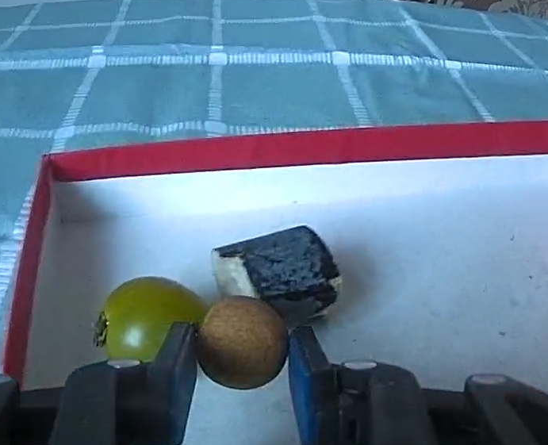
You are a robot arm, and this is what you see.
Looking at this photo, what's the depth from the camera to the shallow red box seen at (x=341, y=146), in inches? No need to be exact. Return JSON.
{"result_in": 10}
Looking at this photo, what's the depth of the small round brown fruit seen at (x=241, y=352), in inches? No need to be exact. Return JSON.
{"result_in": 5}
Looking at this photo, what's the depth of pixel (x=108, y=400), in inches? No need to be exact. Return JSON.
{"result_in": 3}
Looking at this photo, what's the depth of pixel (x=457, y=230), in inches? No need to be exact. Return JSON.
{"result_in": 10}
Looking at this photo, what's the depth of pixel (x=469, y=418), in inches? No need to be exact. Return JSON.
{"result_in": 4}
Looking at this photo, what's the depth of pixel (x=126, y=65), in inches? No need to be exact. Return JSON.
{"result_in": 16}
